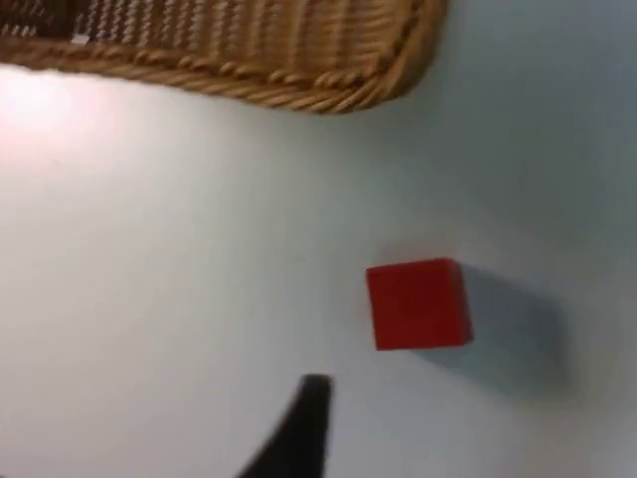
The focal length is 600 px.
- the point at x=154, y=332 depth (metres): 0.469
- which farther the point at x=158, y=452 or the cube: point at x=158, y=452
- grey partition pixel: No grey partition in view.
